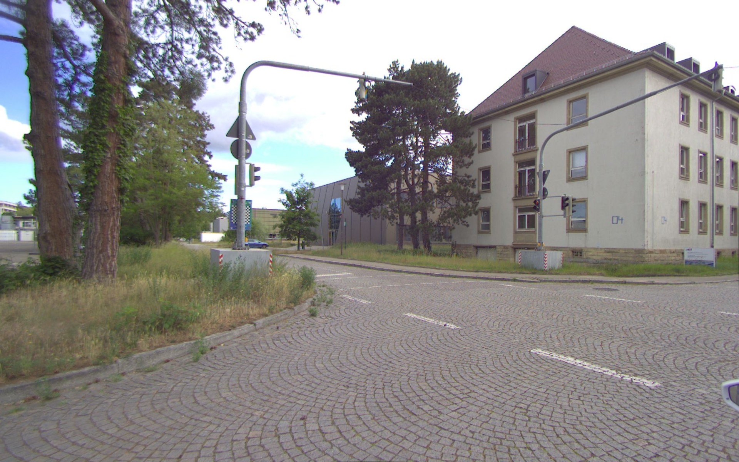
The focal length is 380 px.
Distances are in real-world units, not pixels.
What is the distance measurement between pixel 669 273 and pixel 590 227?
818 cm

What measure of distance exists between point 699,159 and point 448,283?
27.0m

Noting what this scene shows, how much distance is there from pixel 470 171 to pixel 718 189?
728 inches

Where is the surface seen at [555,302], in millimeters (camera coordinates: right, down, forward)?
(4171, 1510, 8648)

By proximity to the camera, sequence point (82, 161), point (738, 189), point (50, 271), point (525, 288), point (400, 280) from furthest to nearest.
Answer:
point (738, 189) > point (400, 280) > point (525, 288) > point (50, 271) > point (82, 161)

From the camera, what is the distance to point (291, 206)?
37.6m

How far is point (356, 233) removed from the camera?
53.4 meters

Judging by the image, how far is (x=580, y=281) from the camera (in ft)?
44.5

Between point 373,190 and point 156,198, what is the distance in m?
19.8

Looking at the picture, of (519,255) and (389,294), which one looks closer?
(389,294)

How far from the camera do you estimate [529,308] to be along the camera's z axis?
794cm

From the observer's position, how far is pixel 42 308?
19.1 feet

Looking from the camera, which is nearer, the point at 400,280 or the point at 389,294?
the point at 389,294

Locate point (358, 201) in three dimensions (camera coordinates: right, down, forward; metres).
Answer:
(-1.18, -2.68, 32.60)

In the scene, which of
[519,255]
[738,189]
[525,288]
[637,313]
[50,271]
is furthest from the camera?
[738,189]

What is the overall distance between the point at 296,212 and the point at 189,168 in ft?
44.9

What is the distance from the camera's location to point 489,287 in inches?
451

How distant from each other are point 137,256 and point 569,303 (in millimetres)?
12535

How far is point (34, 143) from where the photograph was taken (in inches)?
335

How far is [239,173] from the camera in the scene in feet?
35.3

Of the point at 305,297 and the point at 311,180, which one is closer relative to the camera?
the point at 305,297

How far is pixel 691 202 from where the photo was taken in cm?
2649

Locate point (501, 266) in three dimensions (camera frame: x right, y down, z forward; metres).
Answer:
(6.16, 1.52, 18.06)
